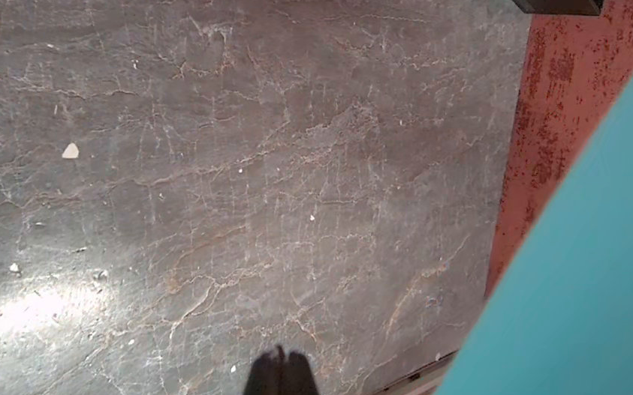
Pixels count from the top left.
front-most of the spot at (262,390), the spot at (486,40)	The spot at (262,390)
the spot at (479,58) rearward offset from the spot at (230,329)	195 mm
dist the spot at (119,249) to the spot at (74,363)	67 mm
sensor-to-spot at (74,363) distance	317 mm
